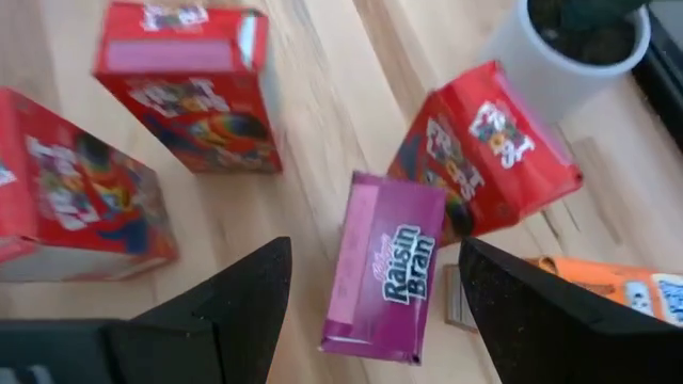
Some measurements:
Operator: Measured from the magenta box at column 376, row 320, is the red cereal box at column 477, row 150 up or down in the camera frame? Return JSON.
Robot: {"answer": "up"}
Operator: Is the magenta box at column 376, row 320 too wide to fit between gripper fingers that open to 6.9 centimetres? Return JSON.
Robot: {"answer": false}
